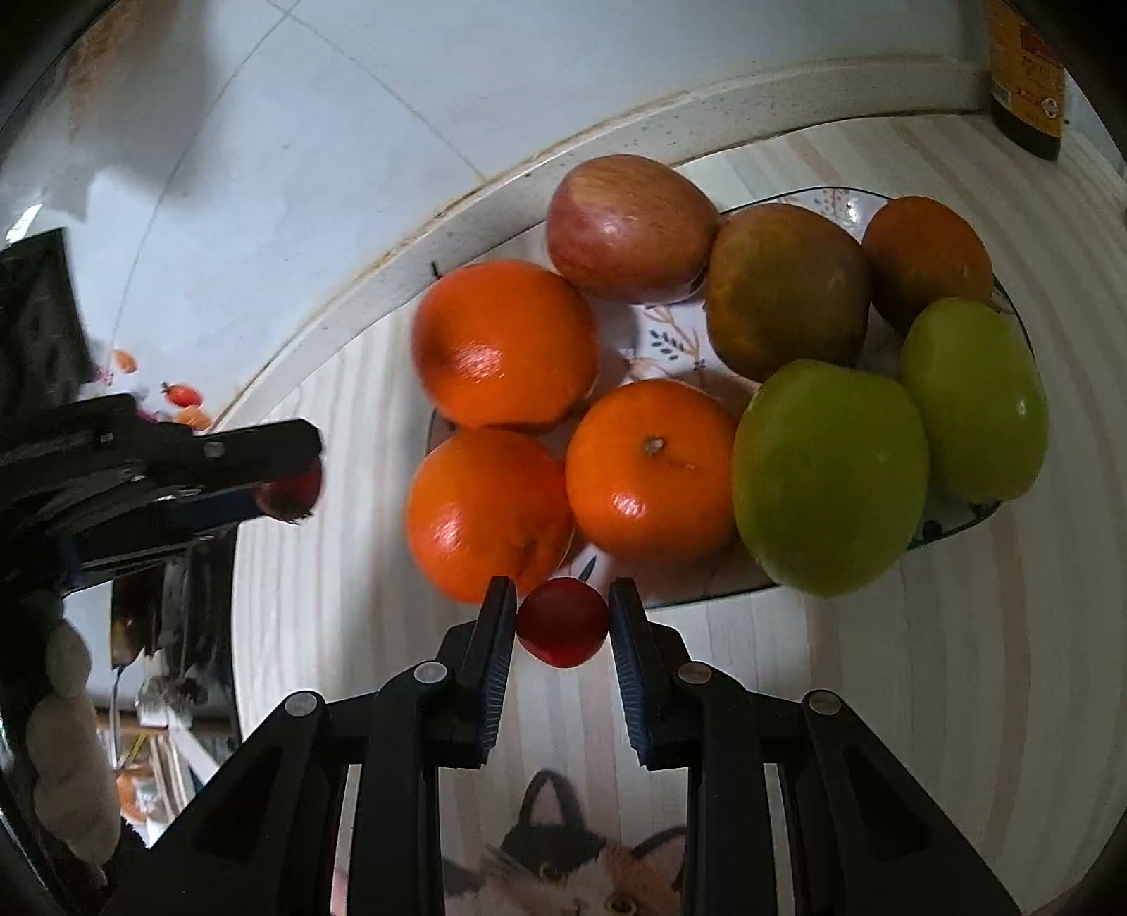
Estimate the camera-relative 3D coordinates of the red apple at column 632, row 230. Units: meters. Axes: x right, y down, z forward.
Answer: (0.025, -0.086, 0.132)
